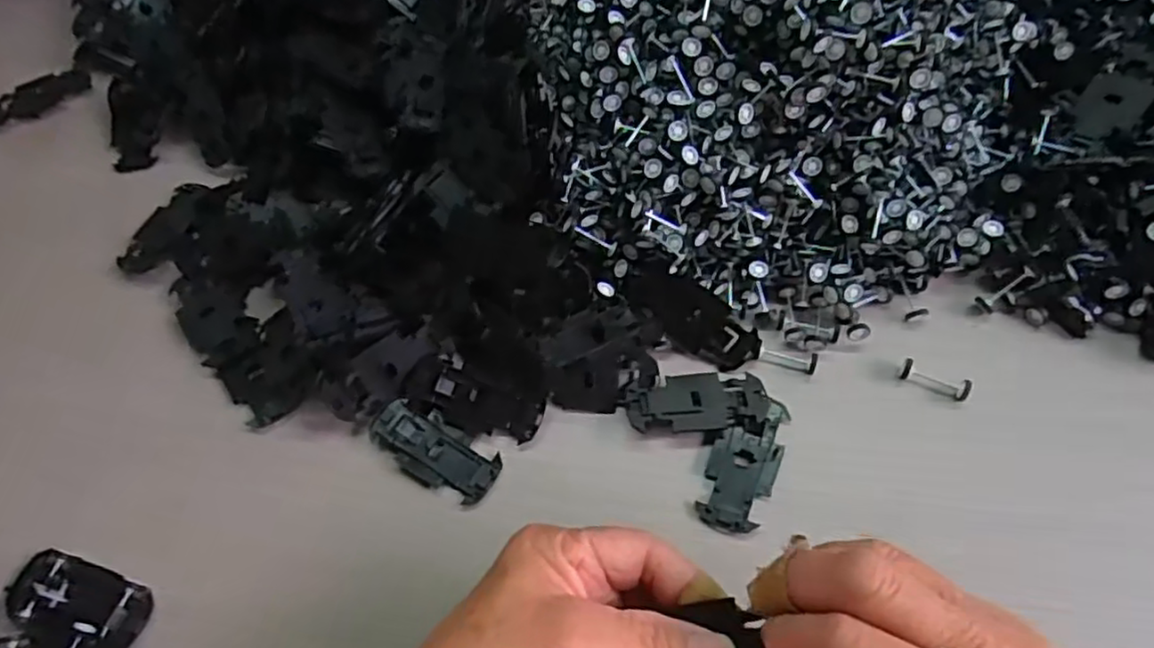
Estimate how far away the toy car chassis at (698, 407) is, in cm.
32.4
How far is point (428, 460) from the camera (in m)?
0.32
